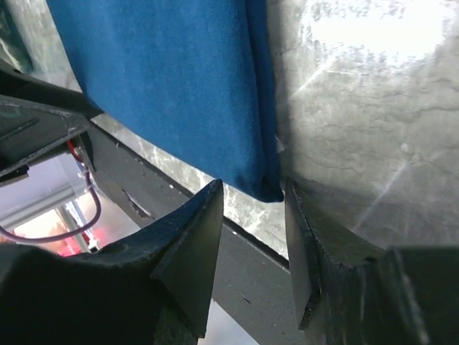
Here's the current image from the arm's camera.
Prompt: Straight-line distance, gripper fingertips to the shirt near (157, 55)? (Unit: centimeters)
Response: roughly 8.3 centimeters

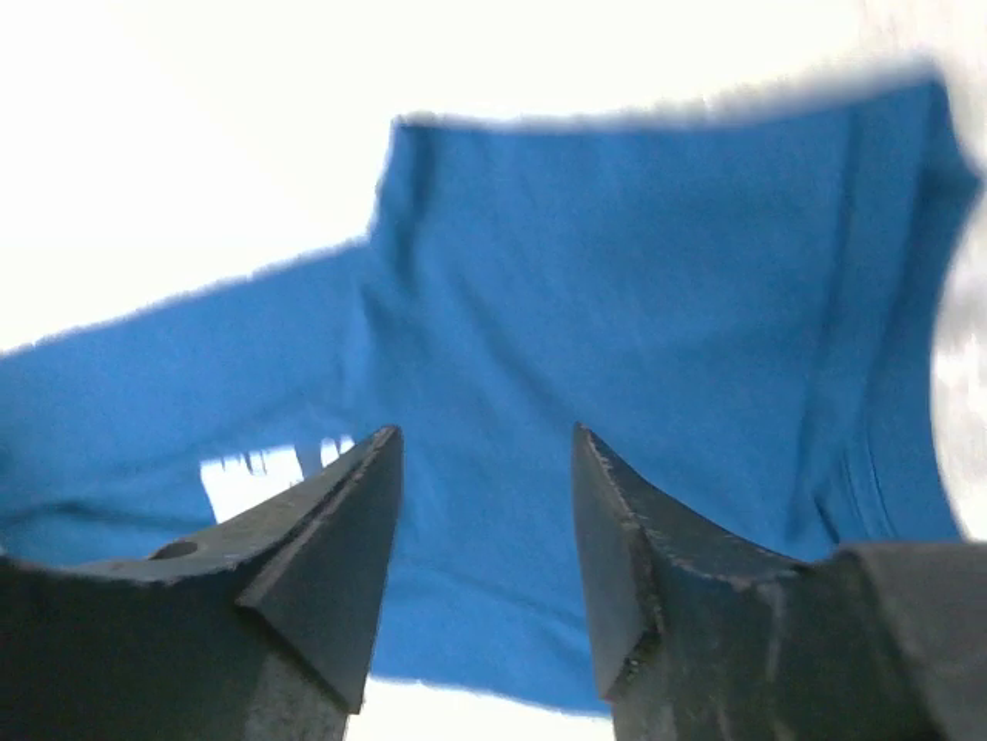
Prompt: Straight-line distance, gripper fingertips to the cloth near (616, 294)? (Unit: centimeters)
Response: roughly 9.2 centimeters

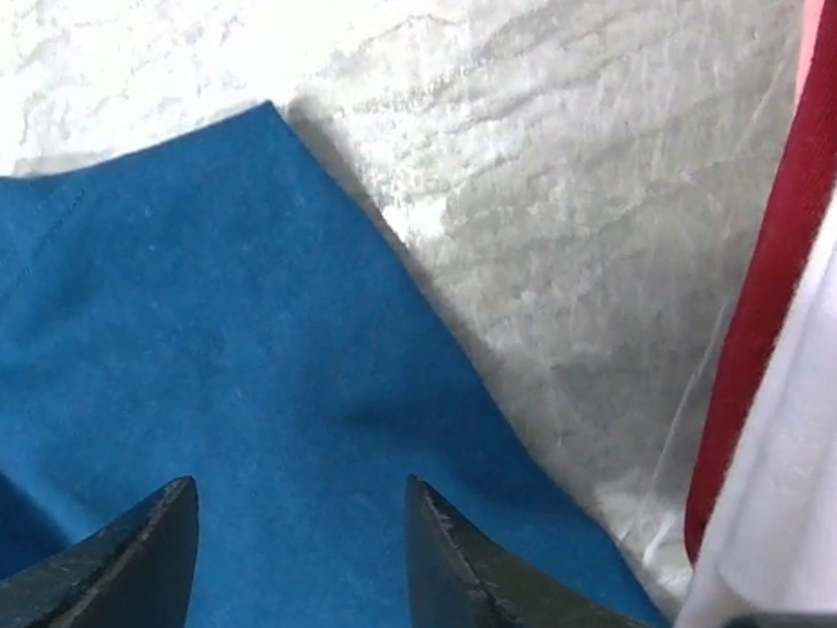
Prompt: Straight-line distance, gripper fingertips to the blue sleeve near (203, 341)? (Unit: centimeters)
Response: roughly 4.9 centimeters

